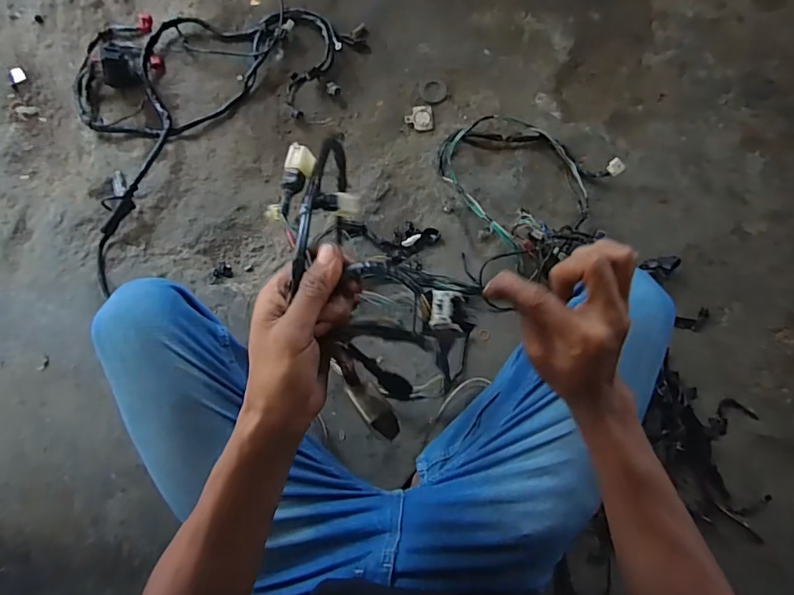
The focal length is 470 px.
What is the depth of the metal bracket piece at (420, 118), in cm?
93.3
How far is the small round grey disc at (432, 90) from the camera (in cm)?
94.0
